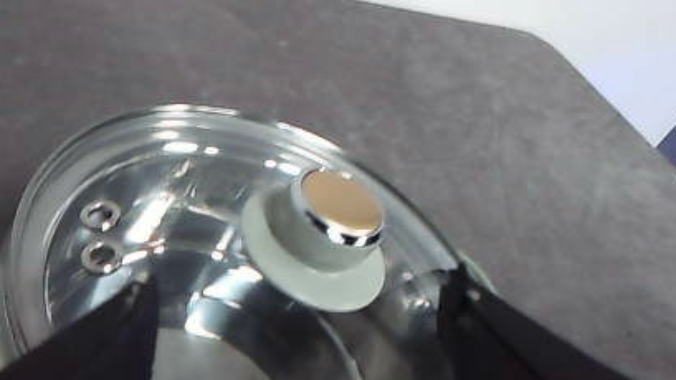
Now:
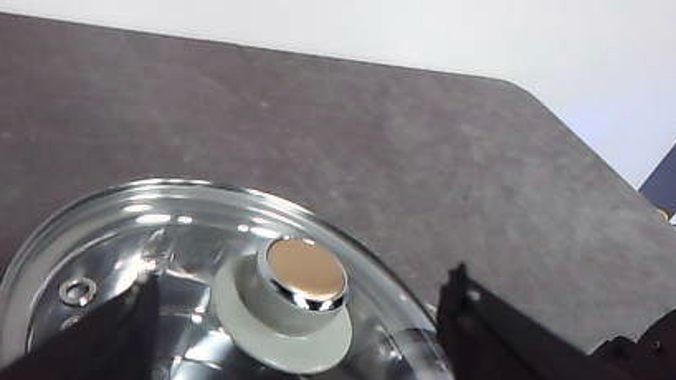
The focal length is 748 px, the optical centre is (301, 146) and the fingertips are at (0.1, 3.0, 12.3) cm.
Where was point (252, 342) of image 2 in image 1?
[280, 276]
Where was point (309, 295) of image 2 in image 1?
[344, 229]
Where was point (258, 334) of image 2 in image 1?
[288, 268]
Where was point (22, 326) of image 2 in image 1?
[41, 248]
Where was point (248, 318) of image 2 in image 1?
[278, 251]
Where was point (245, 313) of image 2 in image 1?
[275, 246]
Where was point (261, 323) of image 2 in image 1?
[292, 256]
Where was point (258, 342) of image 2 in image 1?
[287, 277]
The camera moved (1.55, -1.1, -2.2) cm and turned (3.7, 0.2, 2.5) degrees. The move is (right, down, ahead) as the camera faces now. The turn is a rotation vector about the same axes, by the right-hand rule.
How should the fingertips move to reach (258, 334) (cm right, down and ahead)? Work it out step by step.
In image 1: (288, 268)
Lens distortion: small
With the camera's turn undone = (288, 268) rotated by (-3.7, -0.2, -2.5) degrees = (292, 319)
Disparity in x = 292 - 258 = 34 px
Pixels from centre = 292 - 301 = -9 px
Depth = (focal length * move right - pixels from centre * move ahead) / disparity = (748 * 1.55 - (-9) * (-2.2)) / 34 = (1159.4 - 19.8) / 34 = 1139.6 / 34 = 33.5 cm
Right of the camera = (x - centre x) * depth / focal length = (258 - 301) * 33.5 / 748 = -1.9 cm
Down from the camera = (y - centre y) * depth / focal length = (334 - 146) * 33.5 / 748 = 8.4 cm
Offset = (right, down, depth) - fingertips = (-1.9, 8.4, 33.5) - (0.1, 3.0, 12.3) = (-2.0, 5.4, 21.2) cm
Between the fingers? no
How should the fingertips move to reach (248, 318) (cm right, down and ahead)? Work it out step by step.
In image 1: (278, 251)
Lens distortion: small
With the camera's turn undone = (278, 251) rotated by (-3.7, -0.2, -2.5) degrees = (281, 302)
Disparity in x = 281 - 248 = 33 px
Pixels from centre = 281 - 301 = -20 px
Depth = (focal length * move right - pixels from centre * move ahead) / disparity = (748 * 1.55 - (-20) * (-2.2)) / 33 = (1159.4 - 44) / 33 = 1115.4 / 33 = 33.8 cm
Right of the camera = (x - centre x) * depth / focal length = (248 - 301) * 33.8 / 748 = -2.4 cm
Down from the camera = (y - centre y) * depth / focal length = (318 - 146) * 33.8 / 748 = 7.8 cm
Offset = (right, down, depth) - fingertips = (-2.4, 7.8, 33.8) - (0.1, 3.0, 12.3) = (-2.5, 4.8, 21.5) cm
Between the fingers? no
